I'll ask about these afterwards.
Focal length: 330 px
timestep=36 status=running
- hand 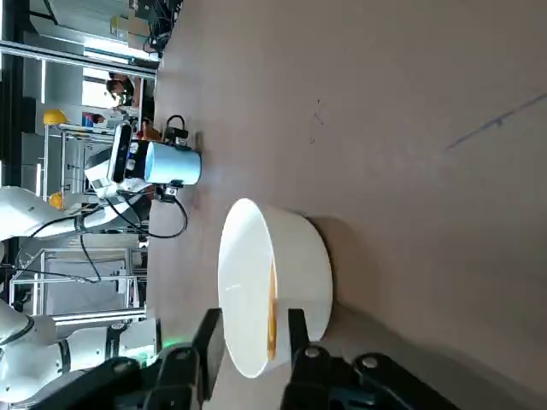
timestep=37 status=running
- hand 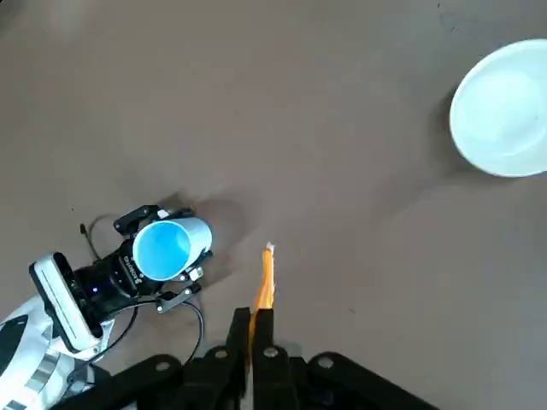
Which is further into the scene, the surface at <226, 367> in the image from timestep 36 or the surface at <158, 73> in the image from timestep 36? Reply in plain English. The surface at <158, 73> in the image from timestep 36, it's more distant.
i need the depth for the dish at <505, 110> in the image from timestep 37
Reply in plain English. I'd estimate 33.4 centimeters.
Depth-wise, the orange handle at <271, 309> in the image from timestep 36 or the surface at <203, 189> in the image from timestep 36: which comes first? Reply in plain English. The orange handle at <271, 309> in the image from timestep 36, it seems.
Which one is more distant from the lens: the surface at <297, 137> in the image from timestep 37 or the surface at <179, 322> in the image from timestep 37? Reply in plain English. The surface at <179, 322> in the image from timestep 37 is the more distant one.
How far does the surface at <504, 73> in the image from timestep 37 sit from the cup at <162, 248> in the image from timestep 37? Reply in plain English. Estimated: 42.7 centimeters.
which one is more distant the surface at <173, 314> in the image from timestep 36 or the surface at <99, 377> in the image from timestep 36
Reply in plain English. The farther one is the surface at <173, 314> in the image from timestep 36.
